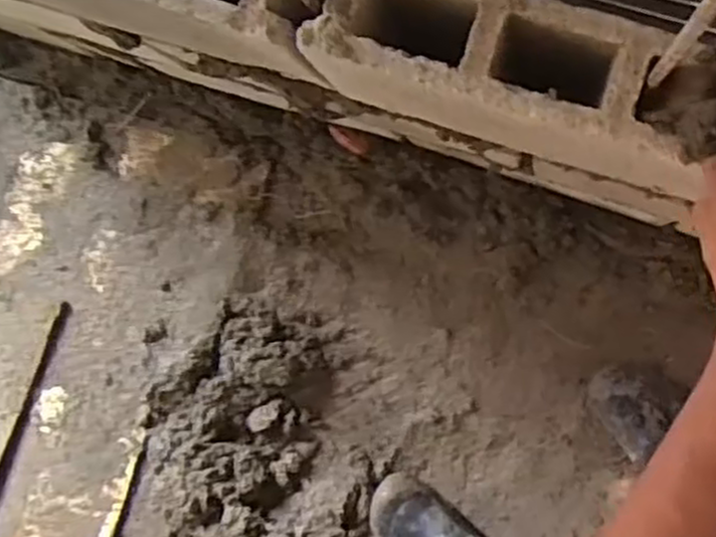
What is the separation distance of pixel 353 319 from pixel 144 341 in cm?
33.1

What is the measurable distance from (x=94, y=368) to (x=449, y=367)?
55.9 cm

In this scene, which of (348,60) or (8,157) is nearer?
(348,60)

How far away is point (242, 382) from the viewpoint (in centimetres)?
124.6

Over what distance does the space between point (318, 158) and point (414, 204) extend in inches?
6.81

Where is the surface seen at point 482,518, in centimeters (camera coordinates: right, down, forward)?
(20.0, 37.9, 122.2)

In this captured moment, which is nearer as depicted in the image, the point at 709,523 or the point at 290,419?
the point at 709,523

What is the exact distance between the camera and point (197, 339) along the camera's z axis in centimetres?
130.3

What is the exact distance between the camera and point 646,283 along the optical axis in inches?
42.34

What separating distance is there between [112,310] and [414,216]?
0.505 metres

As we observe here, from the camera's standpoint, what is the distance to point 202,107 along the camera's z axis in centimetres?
128.5

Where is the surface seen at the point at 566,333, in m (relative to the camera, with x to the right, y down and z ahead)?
(0.322, 0.098, 1.157)

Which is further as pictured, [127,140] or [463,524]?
[127,140]

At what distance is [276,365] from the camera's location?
1250 mm

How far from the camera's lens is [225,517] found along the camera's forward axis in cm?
123.7

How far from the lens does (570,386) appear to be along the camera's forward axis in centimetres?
116.4

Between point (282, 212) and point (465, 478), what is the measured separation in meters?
0.506

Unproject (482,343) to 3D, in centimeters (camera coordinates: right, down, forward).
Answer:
(20.1, 11.5, 121.3)

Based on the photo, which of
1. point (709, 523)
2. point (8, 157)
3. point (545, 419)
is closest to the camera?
point (709, 523)

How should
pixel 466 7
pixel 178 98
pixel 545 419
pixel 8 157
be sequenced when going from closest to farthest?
pixel 466 7 → pixel 545 419 → pixel 178 98 → pixel 8 157

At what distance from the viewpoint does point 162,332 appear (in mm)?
1327

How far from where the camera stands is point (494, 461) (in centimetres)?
121.0

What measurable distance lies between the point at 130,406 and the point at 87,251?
0.259 meters
